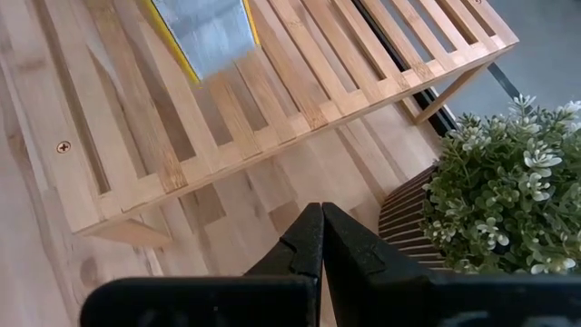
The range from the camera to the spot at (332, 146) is 16 inches.
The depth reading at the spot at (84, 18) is 9 inches.
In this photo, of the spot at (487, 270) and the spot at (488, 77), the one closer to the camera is the spot at (487, 270).
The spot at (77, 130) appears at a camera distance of 8 inches.
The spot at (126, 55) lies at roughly 8 inches from the camera.
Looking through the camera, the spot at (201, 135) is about 8 inches away.
